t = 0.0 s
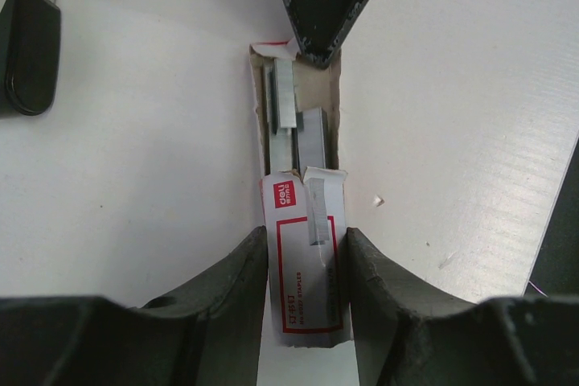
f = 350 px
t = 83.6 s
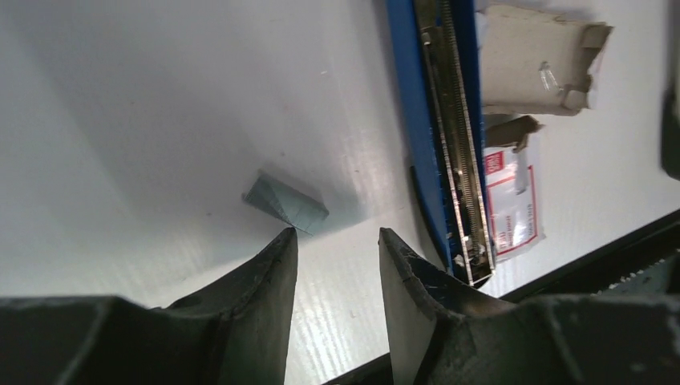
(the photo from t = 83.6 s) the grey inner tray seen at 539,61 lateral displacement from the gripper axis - 0.095 m right
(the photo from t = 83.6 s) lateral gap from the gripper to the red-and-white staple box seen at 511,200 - 0.083 m right
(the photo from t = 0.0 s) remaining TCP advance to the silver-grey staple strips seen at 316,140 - 0.038 m
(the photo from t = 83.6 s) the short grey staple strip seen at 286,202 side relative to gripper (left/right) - Left
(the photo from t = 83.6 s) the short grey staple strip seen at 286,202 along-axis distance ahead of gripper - 0.009 m
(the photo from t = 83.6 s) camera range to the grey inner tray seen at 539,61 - 0.162 m
